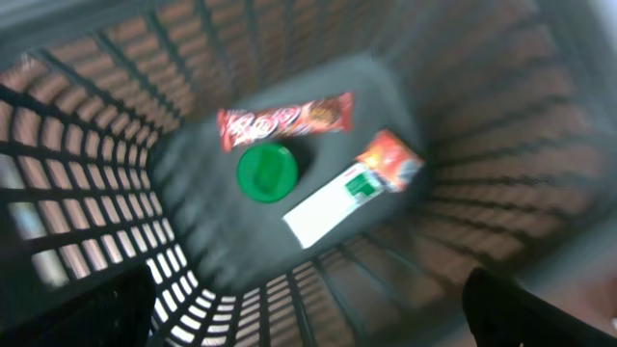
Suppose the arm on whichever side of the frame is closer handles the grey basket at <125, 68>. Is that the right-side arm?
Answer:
no
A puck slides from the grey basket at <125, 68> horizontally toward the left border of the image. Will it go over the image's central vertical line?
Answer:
no
